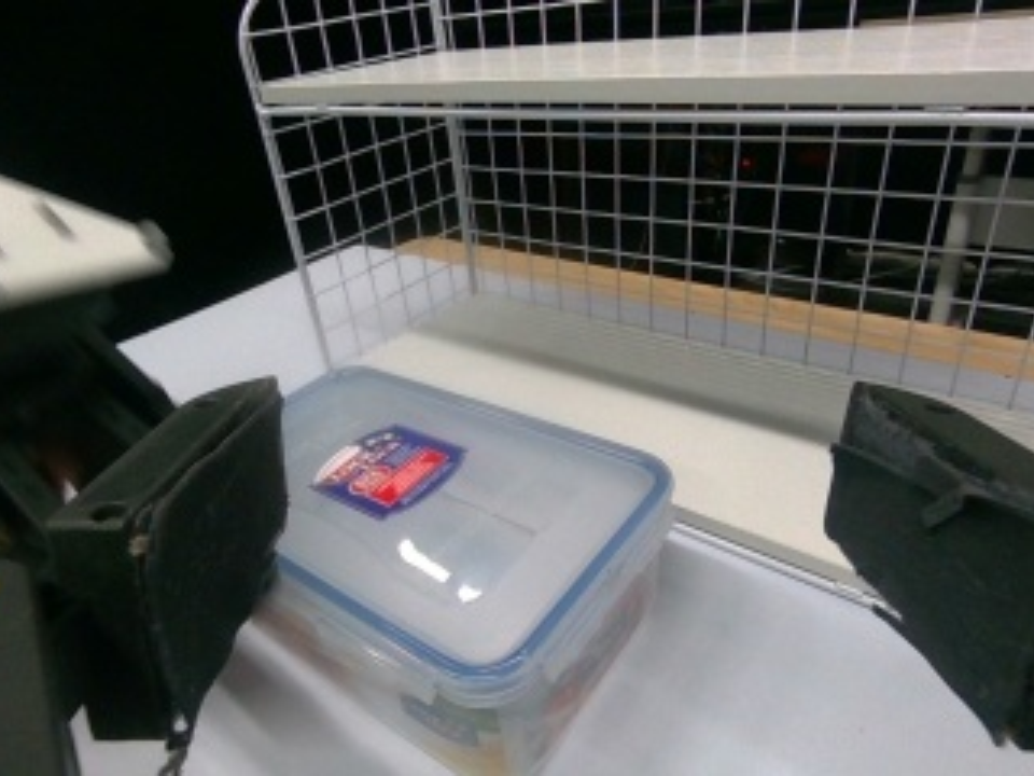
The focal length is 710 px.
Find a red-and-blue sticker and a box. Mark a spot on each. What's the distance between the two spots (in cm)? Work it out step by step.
Red-and-blue sticker: at (386, 470), depth ≈ 27.9 cm
Box: at (470, 541), depth ≈ 24.1 cm
Gap across the image ≈ 4.0 cm
Depth gap = 27.9 − 24.1 = 3.8 cm
Total distance = √(gap across the image² + depth gap²) = √(4.0² + 3.8²) = 5.5 cm
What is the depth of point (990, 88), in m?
0.201
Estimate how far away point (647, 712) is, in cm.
25.3
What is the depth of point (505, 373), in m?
0.458
